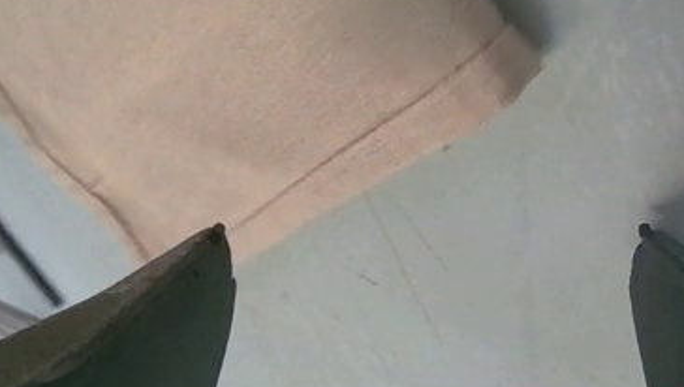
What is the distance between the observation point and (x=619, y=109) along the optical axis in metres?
0.129

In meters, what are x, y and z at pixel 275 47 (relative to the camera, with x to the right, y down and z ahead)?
(-0.014, -0.033, 0.183)

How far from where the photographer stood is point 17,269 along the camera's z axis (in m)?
0.592

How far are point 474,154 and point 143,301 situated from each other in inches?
3.05

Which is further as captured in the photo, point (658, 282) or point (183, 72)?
point (183, 72)

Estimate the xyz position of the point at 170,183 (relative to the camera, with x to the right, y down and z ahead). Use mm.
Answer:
(-57, -4, 283)

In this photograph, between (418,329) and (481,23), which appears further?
(418,329)

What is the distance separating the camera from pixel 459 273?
0.640 ft

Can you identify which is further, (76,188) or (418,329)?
(76,188)

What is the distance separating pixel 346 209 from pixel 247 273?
0.090 meters

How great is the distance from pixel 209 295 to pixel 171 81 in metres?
0.111

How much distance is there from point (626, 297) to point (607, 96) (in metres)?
0.048

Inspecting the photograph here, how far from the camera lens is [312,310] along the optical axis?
0.900 ft

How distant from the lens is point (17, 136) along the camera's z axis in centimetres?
36.6

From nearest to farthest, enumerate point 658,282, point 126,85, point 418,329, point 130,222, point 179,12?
point 658,282 → point 179,12 → point 418,329 → point 126,85 → point 130,222

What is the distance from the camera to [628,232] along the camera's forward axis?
0.476 feet

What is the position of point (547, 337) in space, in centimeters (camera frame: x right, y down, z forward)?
(4.8, 3.3, 18.6)

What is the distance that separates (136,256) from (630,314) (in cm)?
25.2

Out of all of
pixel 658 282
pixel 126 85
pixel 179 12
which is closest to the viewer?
pixel 658 282

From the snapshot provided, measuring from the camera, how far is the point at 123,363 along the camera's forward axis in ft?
0.329

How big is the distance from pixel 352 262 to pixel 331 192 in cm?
3.1

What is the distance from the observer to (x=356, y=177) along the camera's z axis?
7.67 inches

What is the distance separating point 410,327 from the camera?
0.232m
